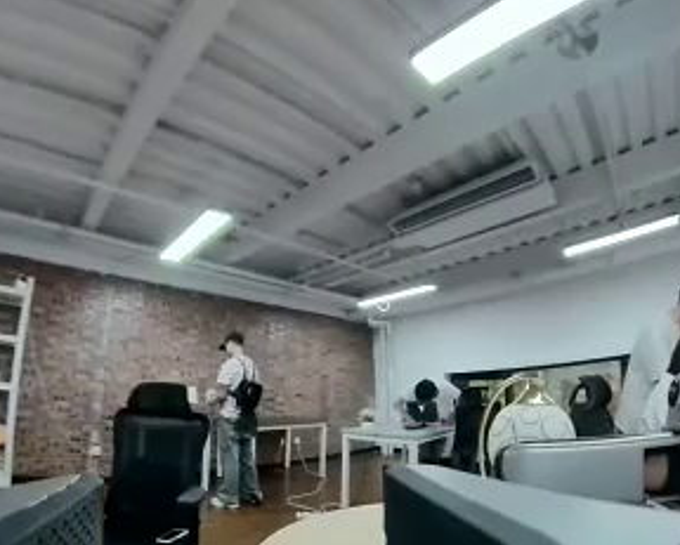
<question>The spot at column 551, row 220 is less than 3.3 meters from camera, true? (yes/no)</question>
<answer>no</answer>
<question>How much is the distance from the spot at column 428, row 50 to the spot at column 428, row 104? Reply in plain English.</question>
<answer>Approximately 1.22 meters.</answer>
<question>Could you check which is nearer to the camera, the spot at column 428, row 104 or the spot at column 289, row 43? Reply in plain English.</question>
<answer>That's the spot at column 289, row 43.</answer>
